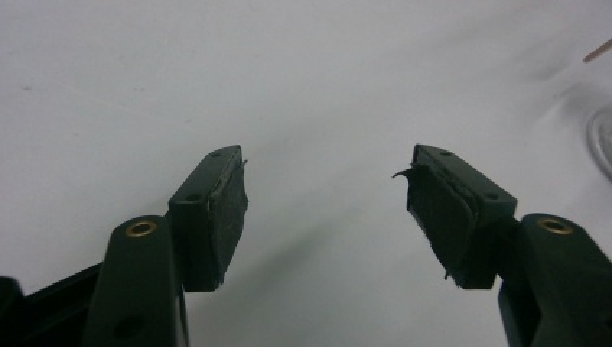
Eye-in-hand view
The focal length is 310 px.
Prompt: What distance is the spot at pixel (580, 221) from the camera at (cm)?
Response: 17.4 cm

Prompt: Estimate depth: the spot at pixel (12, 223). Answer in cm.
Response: 12.8 cm

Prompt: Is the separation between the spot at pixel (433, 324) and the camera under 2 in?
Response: No

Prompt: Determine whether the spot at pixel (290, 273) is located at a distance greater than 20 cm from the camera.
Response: No

